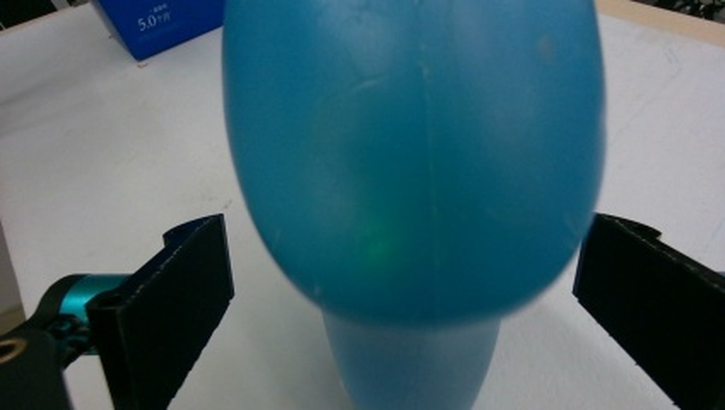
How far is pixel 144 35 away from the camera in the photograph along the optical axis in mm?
366

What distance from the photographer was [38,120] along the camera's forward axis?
0.329 meters

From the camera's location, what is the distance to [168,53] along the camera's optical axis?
38.3cm

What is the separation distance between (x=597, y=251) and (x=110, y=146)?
0.336 meters

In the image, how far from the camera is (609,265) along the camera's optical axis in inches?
3.37

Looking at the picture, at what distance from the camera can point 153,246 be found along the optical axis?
228 mm

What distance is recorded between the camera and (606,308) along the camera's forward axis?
87 mm

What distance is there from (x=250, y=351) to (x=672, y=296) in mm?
169

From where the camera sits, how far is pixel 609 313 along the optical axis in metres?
0.086

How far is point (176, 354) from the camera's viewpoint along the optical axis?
7.3cm

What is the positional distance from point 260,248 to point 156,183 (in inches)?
4.15

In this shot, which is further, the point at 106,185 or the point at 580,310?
the point at 106,185

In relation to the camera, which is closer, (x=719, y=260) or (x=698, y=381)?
(x=698, y=381)

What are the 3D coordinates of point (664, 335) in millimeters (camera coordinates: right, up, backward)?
(59, -25, -71)

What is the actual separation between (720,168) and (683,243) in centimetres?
7.1

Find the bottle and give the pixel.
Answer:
[411, 171]

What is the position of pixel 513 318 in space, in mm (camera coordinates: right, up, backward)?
(75, -55, -181)

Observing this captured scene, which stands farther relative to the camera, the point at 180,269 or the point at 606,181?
the point at 606,181
